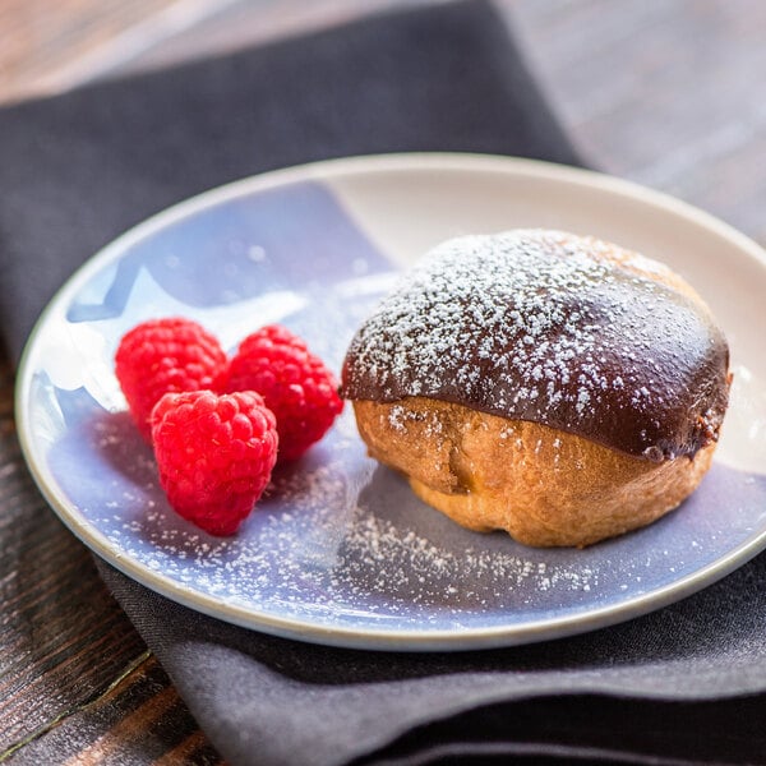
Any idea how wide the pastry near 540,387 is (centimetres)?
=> About 6.7 centimetres.
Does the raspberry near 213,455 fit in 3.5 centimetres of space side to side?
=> Yes.
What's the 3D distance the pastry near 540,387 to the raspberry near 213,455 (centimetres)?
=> About 5.8 centimetres.
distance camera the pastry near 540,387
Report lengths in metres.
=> About 0.283 metres.
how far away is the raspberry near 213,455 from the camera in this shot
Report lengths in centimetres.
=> About 29.0 centimetres.
